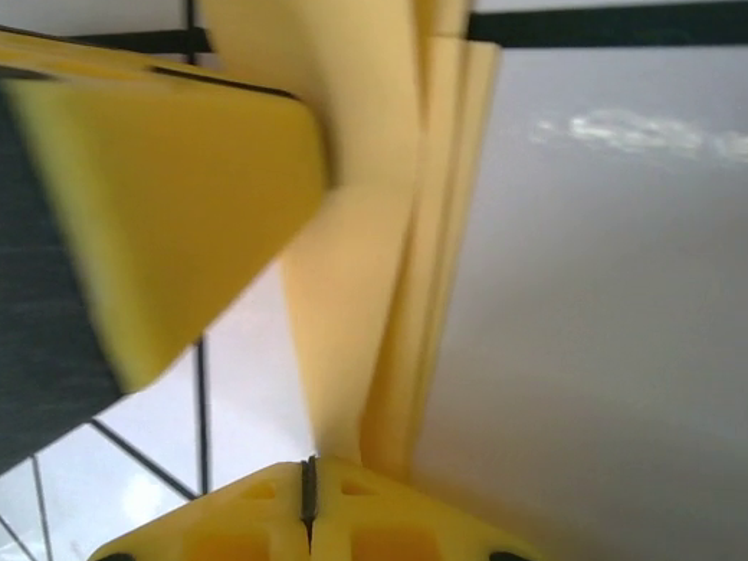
For the arm to point straight at the paper at pixel x=391, y=220, its up/down shift in the gripper's own frame is 2 inches up.
The camera is separated from the paper at pixel x=391, y=220 by 3 inches.
